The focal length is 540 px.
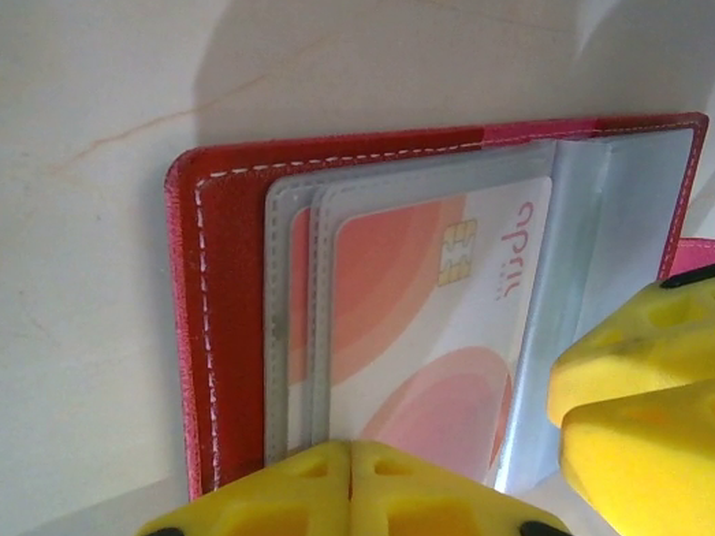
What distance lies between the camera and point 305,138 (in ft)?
0.256

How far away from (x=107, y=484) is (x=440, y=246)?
2.52 inches

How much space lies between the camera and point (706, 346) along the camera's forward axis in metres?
0.104

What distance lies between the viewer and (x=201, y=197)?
0.067 metres

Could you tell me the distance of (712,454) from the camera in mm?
77

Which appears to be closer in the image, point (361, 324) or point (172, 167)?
point (172, 167)

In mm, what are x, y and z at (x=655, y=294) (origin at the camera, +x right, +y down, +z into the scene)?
(68, 6, 123)

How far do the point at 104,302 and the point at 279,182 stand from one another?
27mm

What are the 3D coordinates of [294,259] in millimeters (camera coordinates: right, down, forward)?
(-9, -1, 75)

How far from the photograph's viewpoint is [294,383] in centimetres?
8.2

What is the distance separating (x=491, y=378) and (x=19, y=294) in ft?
0.306

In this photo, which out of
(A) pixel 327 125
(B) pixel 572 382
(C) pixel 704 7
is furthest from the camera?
(C) pixel 704 7

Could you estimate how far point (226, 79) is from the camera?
68mm

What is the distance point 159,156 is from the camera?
0.066 m

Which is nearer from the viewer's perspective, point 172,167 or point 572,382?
point 172,167

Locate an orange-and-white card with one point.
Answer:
[431, 304]

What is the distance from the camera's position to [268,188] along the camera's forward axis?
0.071 metres

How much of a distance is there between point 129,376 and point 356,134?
48 mm
